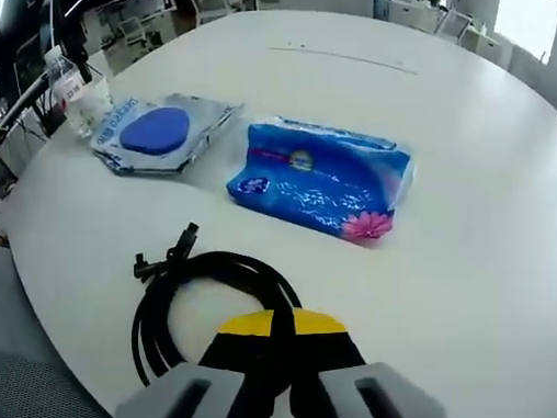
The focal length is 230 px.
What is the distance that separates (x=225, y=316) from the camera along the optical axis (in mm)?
134

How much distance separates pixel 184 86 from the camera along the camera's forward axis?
318 millimetres

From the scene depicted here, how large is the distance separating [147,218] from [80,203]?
0.399 feet

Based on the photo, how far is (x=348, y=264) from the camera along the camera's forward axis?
14.8 centimetres

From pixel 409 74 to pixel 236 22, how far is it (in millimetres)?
647

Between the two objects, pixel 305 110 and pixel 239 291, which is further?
pixel 305 110

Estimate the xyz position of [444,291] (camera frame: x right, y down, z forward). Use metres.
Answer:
(0.120, 0.060, 0.128)

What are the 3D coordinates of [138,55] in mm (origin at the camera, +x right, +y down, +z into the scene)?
(-2635, -2899, 3055)

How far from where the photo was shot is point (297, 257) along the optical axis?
0.505ft

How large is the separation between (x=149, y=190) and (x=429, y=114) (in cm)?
34.2

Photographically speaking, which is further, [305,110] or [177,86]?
[177,86]

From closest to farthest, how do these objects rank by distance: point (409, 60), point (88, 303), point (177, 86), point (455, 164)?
point (88, 303) → point (455, 164) → point (177, 86) → point (409, 60)

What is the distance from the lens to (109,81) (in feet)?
1.462

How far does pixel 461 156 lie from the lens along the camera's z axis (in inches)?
7.75

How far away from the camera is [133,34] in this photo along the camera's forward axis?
2664mm

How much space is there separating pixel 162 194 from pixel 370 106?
0.250 metres

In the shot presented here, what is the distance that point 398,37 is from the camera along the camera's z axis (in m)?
0.467

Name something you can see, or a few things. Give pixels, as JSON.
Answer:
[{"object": "coiled black cable", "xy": [183, 296]}]
